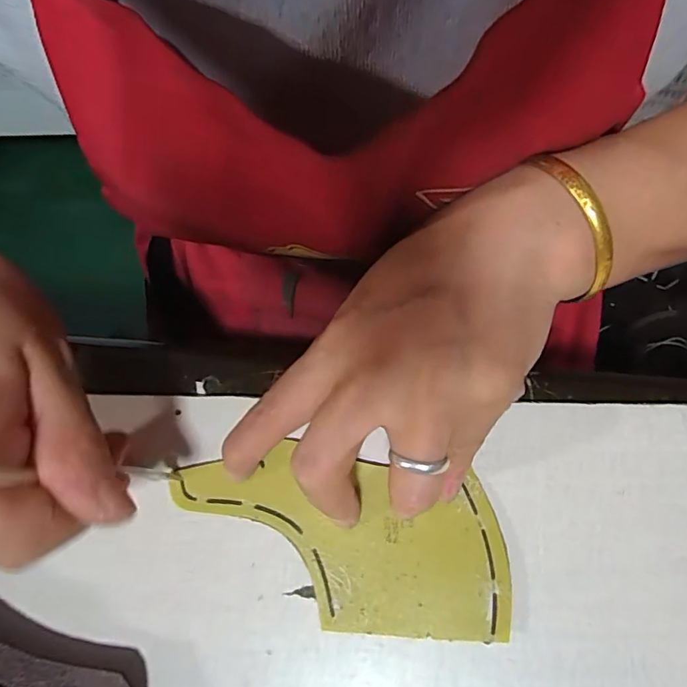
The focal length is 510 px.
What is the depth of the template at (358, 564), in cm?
22.1
